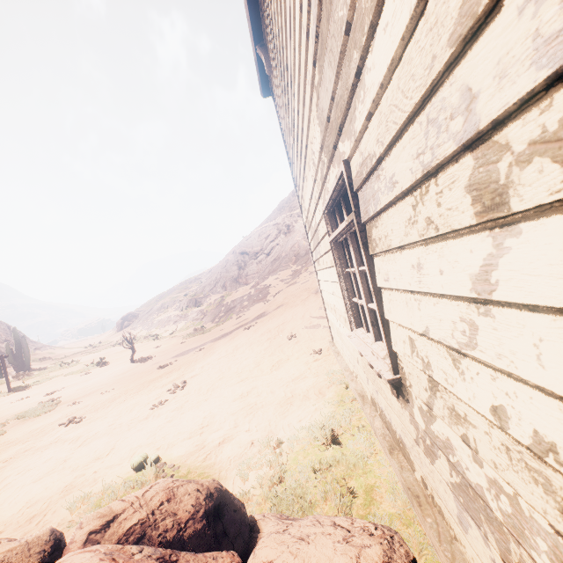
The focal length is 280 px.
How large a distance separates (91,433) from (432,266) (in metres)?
9.24

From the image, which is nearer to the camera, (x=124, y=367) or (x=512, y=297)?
(x=512, y=297)

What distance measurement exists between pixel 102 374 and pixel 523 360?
59.4 ft

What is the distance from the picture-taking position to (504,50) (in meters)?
0.58

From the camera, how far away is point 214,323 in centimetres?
2453

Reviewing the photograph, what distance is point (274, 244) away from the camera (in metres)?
33.2

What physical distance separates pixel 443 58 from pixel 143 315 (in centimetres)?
5212

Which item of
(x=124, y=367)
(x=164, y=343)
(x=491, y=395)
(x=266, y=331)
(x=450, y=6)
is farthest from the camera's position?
(x=164, y=343)

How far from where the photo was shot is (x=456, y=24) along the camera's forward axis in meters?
0.68

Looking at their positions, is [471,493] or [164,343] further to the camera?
[164,343]

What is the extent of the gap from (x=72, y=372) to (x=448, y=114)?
22.7m

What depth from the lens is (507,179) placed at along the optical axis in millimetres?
644

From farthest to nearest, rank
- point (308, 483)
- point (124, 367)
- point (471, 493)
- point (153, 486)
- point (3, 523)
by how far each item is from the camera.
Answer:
1. point (124, 367)
2. point (3, 523)
3. point (308, 483)
4. point (153, 486)
5. point (471, 493)

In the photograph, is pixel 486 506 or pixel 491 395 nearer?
pixel 491 395

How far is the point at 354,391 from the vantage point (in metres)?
3.87

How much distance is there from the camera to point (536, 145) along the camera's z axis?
561mm

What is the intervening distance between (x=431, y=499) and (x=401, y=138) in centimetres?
218

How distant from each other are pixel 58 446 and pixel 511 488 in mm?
9419

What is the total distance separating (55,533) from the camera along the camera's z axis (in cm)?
177

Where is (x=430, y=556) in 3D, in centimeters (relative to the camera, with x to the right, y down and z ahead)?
(132, 243, 249)

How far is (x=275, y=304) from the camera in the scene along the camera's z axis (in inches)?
659

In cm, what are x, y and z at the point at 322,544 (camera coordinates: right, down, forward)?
(28, 181, 193)

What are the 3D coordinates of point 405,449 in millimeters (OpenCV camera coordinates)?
(990, 1350, 2256)
